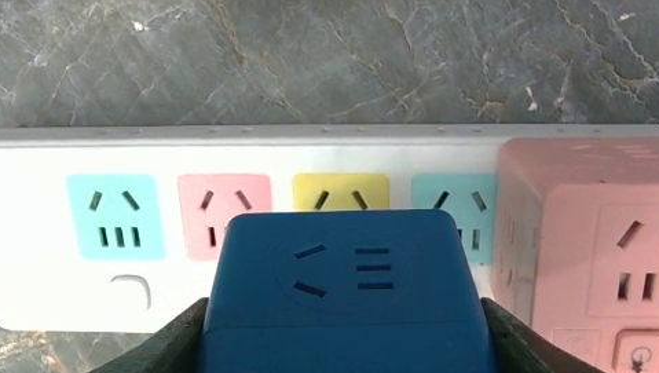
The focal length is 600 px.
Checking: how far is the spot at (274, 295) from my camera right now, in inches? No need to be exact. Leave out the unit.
5
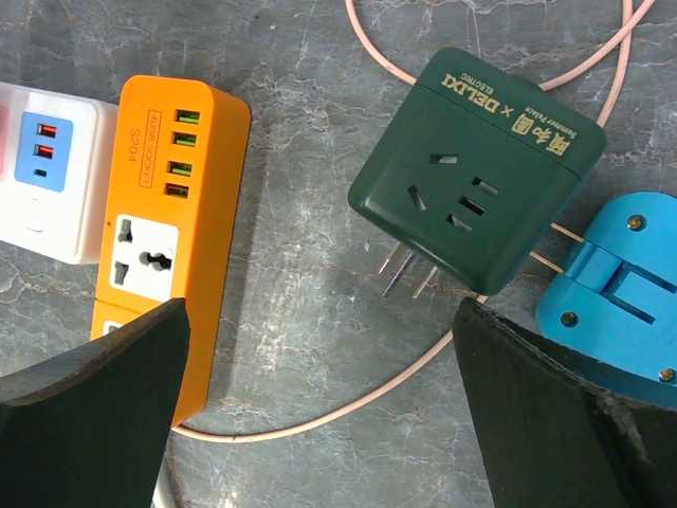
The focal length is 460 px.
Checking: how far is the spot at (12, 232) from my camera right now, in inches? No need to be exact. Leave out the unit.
9
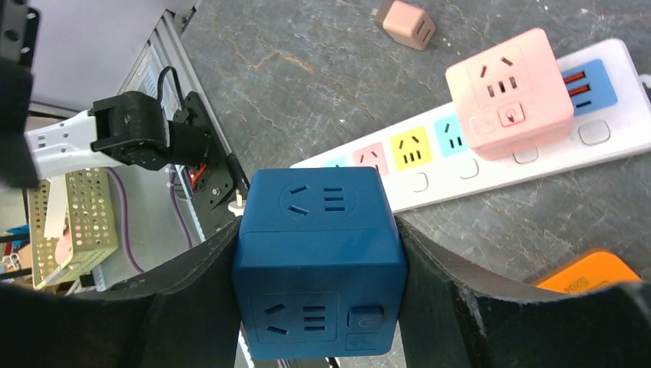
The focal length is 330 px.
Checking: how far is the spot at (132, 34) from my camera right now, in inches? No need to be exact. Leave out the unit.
25
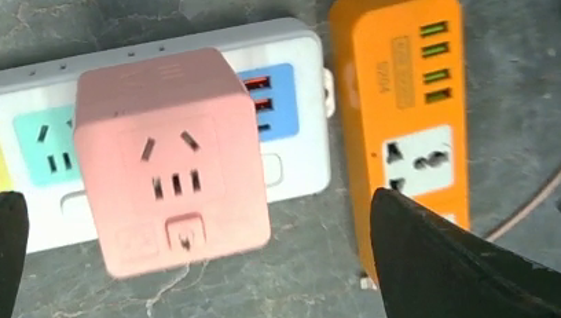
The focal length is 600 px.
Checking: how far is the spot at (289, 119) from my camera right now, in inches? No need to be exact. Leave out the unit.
10
